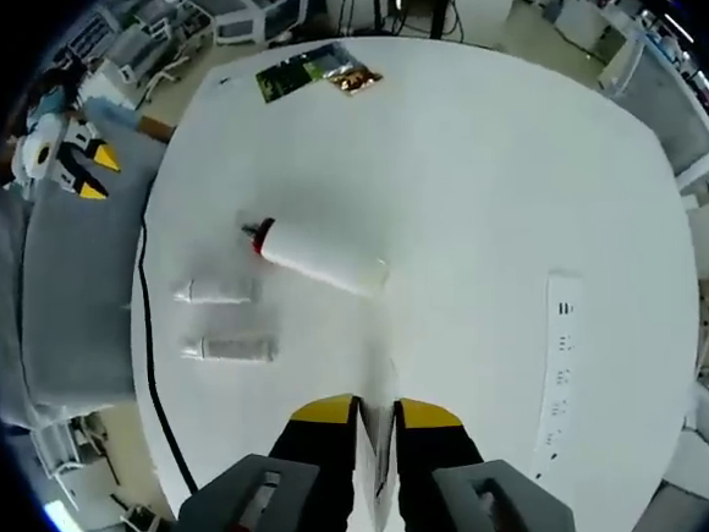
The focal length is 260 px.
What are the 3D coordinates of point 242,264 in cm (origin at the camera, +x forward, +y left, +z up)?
(26.8, 12.4, 0.2)

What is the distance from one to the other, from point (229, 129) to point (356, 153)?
0.20m

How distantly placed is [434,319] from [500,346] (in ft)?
0.26

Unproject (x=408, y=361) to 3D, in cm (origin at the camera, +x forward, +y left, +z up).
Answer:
(23.4, -5.2, -9.2)

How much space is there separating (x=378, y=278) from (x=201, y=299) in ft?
0.62

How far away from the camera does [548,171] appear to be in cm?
25.7

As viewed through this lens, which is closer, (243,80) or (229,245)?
(229,245)

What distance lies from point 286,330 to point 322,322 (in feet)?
0.13

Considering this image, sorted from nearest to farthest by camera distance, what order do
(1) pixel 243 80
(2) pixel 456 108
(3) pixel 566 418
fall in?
1. (3) pixel 566 418
2. (2) pixel 456 108
3. (1) pixel 243 80

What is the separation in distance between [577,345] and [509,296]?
0.12 meters

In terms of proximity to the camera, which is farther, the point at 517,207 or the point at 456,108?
the point at 456,108

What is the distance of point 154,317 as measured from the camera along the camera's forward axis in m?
0.27

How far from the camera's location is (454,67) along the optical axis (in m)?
0.30

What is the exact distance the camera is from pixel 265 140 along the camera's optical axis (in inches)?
11.74

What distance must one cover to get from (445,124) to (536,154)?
13.3cm

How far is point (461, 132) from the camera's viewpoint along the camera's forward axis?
27.6 centimetres

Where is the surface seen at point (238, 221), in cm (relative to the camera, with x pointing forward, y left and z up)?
(27.9, 13.5, 5.2)

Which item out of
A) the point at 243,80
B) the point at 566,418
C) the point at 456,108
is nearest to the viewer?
the point at 566,418

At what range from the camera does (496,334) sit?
0.755 ft

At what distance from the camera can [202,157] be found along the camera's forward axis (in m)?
0.31

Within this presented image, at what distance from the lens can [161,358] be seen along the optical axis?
259 mm

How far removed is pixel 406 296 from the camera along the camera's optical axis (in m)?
0.25

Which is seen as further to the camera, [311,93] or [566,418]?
[311,93]
